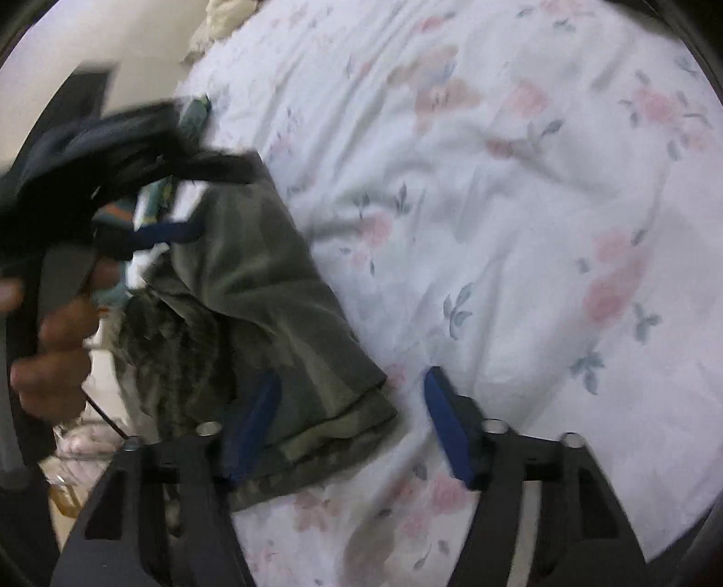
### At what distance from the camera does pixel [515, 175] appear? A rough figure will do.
It's 0.10 meters away.

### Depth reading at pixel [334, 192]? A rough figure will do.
About 0.16 meters from the camera.

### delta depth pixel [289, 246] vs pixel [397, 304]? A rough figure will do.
About 0.02 meters.

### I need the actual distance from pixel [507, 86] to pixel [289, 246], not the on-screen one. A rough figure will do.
approx 0.15 meters

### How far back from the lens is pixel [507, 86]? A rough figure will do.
That's 0.10 meters.

